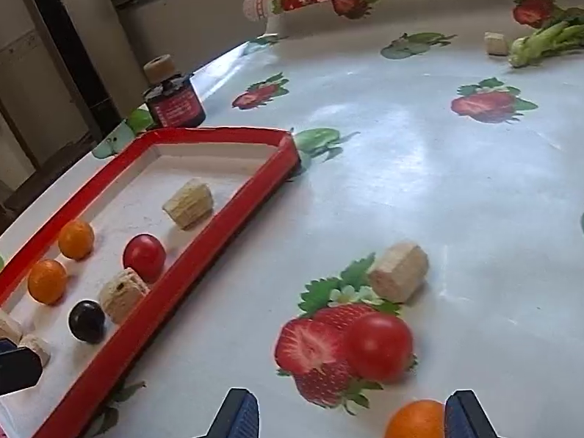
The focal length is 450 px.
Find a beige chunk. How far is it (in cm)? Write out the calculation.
Pixel: (397, 272)
Opposite edges: (376, 295), (423, 249)
Span in pixels = sqrt((423 - 376)**2 + (295 - 249)**2) = 66 px
Real span ~ 3.4 cm
Depth = focal length * real span / span in pixels = 450 * 3.4 / 66 = 23.2 cm
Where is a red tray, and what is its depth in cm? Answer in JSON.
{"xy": [143, 317], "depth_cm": 24.5}
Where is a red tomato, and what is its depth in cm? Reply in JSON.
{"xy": [379, 345], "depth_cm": 19.4}
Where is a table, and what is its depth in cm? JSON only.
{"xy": [521, 219], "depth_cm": 25.7}
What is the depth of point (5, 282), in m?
0.323
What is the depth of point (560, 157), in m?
0.288
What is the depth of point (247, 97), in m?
0.494
